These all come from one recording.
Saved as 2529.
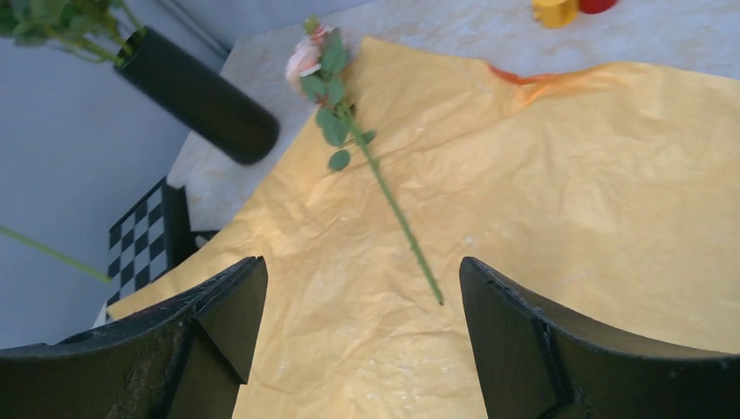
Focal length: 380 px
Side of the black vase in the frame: left.
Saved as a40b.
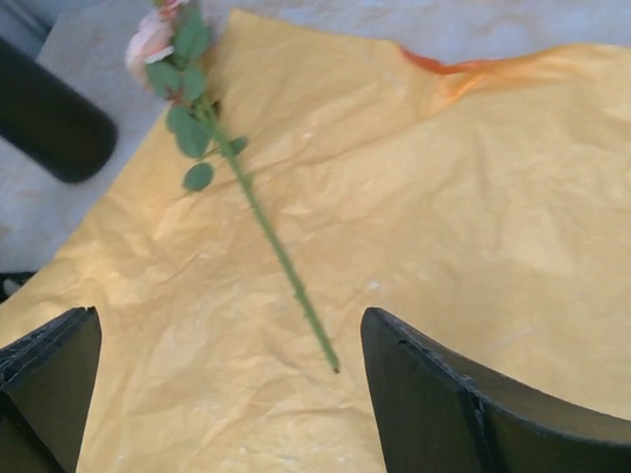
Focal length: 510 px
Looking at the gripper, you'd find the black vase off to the left in this shot.
